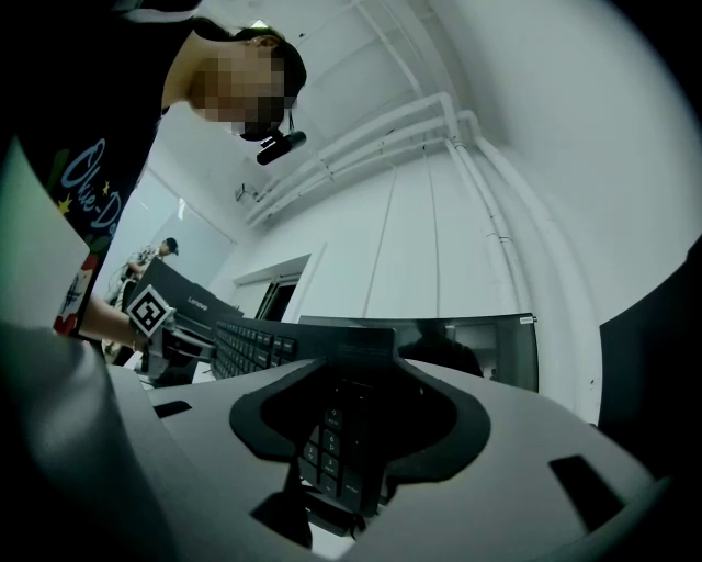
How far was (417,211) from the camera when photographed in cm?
88.8

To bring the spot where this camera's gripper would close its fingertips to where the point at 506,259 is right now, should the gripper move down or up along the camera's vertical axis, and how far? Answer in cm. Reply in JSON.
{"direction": "up", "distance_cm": 11.1}

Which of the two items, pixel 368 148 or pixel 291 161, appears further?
pixel 291 161

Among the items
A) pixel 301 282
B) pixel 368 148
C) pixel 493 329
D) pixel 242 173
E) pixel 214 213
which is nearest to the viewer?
pixel 493 329

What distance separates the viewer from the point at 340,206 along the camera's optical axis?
1.502m

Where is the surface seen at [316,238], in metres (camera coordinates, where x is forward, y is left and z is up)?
(1.371, 0.364, 0.343)

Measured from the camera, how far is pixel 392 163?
143.9 centimetres

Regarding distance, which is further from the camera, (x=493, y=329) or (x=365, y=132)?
(x=365, y=132)

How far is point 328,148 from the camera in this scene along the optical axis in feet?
4.576

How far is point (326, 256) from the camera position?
1129 mm

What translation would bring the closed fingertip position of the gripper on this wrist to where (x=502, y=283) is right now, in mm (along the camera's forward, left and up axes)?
(268, -405, 39)

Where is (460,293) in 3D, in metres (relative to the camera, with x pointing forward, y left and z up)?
(0.527, -0.353, -0.052)

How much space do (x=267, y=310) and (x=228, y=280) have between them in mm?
1520

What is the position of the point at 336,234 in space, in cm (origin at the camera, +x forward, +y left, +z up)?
(122.9, 17.4, 33.9)

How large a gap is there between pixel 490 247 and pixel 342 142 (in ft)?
5.224

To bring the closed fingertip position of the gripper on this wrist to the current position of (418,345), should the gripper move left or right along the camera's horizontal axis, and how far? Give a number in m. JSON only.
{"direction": "right", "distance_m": 0.118}

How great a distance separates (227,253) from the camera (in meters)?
2.404

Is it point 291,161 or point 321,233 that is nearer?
point 321,233

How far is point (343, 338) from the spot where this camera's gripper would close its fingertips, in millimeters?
13

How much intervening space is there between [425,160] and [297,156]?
77.62 inches

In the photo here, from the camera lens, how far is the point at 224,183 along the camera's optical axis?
2.312 metres

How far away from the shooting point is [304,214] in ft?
6.599

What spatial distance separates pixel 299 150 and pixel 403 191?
2.008m

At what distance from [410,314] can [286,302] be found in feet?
4.184

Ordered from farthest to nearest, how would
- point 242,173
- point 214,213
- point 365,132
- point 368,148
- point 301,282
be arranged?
point 242,173
point 214,213
point 368,148
point 365,132
point 301,282

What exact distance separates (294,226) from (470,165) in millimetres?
1870

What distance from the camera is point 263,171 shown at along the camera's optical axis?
8.649 feet
